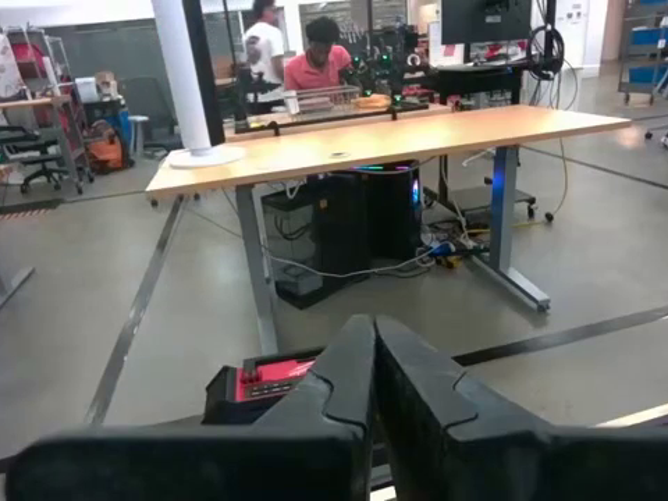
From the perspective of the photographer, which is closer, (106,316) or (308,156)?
(308,156)

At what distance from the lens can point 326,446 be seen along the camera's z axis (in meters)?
0.034

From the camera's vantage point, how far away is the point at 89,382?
180.3 centimetres

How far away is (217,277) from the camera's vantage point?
100.66 inches

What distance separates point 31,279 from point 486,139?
9.088 feet

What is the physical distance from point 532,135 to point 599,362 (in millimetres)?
866

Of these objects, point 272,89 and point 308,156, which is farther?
point 272,89

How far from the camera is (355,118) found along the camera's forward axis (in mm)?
2274

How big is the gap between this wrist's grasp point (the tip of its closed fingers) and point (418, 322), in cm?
192.2

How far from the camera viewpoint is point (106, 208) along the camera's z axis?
4063mm

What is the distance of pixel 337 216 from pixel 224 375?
116.4cm

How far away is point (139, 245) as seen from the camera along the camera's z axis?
311.5 cm

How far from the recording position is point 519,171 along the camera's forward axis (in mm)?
3817

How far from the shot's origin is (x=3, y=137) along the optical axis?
274.2cm

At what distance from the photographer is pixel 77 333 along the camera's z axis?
215.2cm

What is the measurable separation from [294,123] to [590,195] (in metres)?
2.273

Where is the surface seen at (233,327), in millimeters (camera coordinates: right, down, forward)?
(-463, 354, 2063)

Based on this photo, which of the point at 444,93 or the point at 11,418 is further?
the point at 444,93

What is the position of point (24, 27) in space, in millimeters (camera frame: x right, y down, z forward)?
(-3245, -2339, 4682)

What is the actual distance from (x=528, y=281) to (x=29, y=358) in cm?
228.2

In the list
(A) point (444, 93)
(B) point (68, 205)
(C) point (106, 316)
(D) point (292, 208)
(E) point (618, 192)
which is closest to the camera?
(D) point (292, 208)

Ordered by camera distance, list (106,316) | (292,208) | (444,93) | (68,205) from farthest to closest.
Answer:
(68,205) → (444,93) → (106,316) → (292,208)

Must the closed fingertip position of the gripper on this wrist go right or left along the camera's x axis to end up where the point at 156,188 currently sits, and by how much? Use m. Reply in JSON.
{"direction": "left", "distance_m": 0.570}

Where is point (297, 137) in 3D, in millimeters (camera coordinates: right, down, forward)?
(-166, -507, 2024)

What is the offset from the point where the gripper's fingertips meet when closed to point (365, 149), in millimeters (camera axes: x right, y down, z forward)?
(104, -389, 1547)

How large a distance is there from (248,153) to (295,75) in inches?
34.48

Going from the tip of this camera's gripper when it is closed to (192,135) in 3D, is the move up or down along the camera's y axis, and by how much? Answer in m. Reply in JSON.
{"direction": "up", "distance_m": 0.448}
